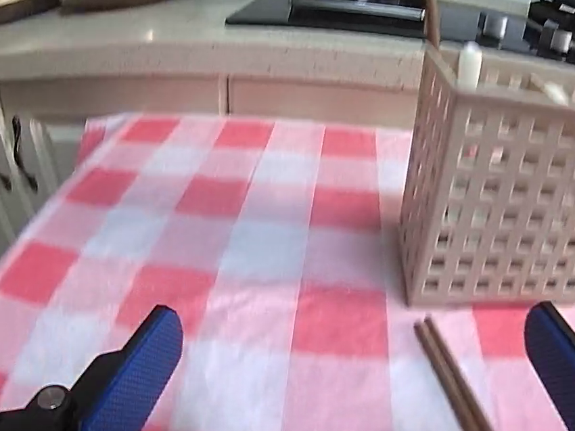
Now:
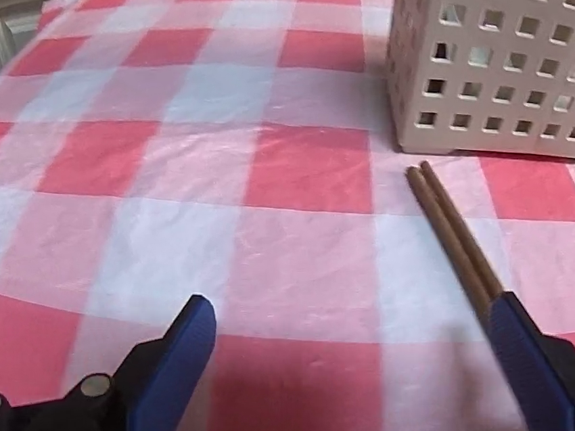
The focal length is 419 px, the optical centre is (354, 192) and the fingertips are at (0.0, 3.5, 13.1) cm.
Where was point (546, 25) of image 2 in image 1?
[523, 215]
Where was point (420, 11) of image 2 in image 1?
[427, 209]
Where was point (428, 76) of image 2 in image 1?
[432, 258]
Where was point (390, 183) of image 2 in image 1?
[402, 335]
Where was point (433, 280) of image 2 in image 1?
[433, 408]
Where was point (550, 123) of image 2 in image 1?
[528, 281]
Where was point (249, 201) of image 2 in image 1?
[295, 348]
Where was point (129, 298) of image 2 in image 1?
[207, 421]
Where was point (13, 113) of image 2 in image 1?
[76, 242]
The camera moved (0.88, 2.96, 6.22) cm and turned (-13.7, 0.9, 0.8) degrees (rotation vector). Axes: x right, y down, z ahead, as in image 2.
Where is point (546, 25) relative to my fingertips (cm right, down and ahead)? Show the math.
Same point in image 1: (523, 215)
Lens distortion: too large to triangulate
Estimated depth ≈ 15.2 cm
Right of the camera ≈ 8.0 cm
Down from the camera ≈ -7.0 cm
Offset = (right, down, depth) - fingertips = (8.0, -7.0, 15.2) - (0.0, 3.5, 13.1) = (8.0, -10.5, 2.1) cm
Between the fingers? no
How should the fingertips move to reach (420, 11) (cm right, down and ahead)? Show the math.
Same point in image 1: (427, 209)
Lens distortion: too large to triangulate
Estimated depth ≈ 15.9 cm
Right of the camera ≈ 2.7 cm
Down from the camera ≈ -7.4 cm
Offset = (right, down, depth) - fingertips = (2.7, -7.4, 15.9) - (0.0, 3.5, 13.1) = (2.7, -10.9, 2.8) cm
Between the fingers? no
